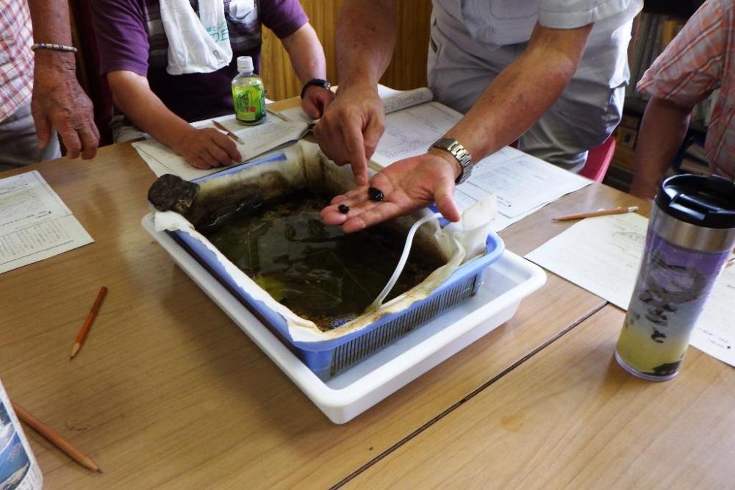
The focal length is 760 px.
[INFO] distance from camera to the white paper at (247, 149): 56 inches
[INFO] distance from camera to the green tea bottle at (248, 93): 59 inches
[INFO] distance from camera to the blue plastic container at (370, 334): 34 inches
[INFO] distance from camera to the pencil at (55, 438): 31 inches
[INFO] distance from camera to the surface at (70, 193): 50 inches
